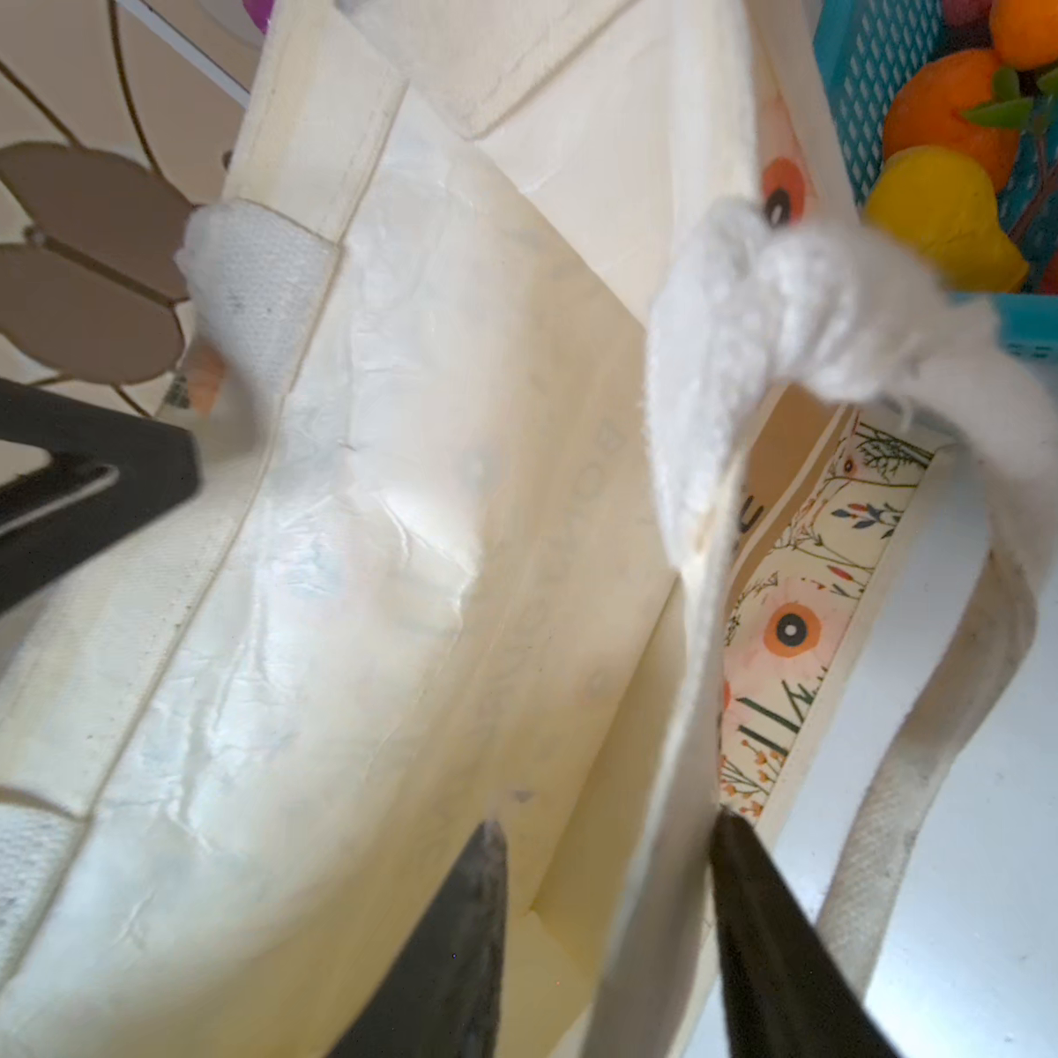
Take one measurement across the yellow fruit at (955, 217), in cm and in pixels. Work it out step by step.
Physical size ≈ 8.1 cm
Endpoints: (885, 163), (1027, 273)
Apparent size = √((1027 - 885)² + (273 - 163)²) = 180 px
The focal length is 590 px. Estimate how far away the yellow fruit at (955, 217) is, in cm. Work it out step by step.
Depth = focal length × physical size / apparent size = 590 × 8.1 / 180 = 26.6 cm
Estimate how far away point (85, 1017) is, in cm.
16.3
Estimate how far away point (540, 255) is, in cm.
18.7
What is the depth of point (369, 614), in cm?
19.3
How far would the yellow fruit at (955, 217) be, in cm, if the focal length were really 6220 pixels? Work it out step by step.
Depth = focal length × physical size / apparent size = 6220 × 8.1 / 180 = 279.9 cm
